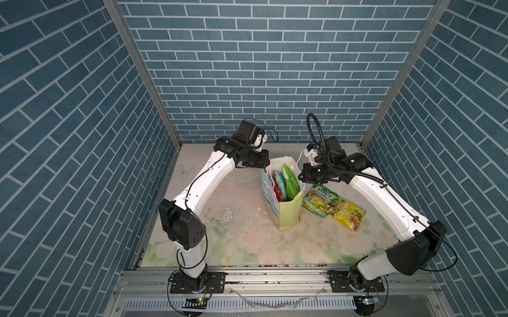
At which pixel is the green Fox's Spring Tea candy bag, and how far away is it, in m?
(318, 201), 0.940 m
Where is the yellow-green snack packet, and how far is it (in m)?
(341, 210), 0.913 m
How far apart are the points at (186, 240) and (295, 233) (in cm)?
54.4
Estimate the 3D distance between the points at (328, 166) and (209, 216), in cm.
62.8
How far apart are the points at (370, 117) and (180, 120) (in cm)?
109.7
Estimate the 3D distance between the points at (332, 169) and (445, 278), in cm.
65.2
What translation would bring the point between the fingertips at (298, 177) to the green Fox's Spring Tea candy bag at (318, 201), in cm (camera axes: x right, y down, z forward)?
12.3, 13.1, 16.3
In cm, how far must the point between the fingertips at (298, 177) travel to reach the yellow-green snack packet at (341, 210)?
31.0
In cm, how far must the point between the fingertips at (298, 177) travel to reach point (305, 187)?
6.0
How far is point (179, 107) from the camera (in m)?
1.069
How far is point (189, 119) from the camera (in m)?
1.124
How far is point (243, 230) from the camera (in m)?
0.889
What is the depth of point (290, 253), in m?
0.830
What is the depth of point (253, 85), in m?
0.967
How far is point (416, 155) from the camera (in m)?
0.848
